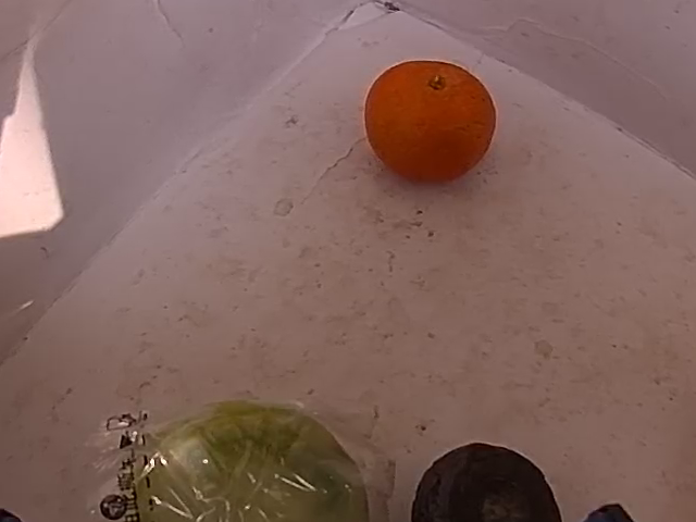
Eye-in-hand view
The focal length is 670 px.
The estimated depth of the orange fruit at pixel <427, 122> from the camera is 19.1 centimeters.
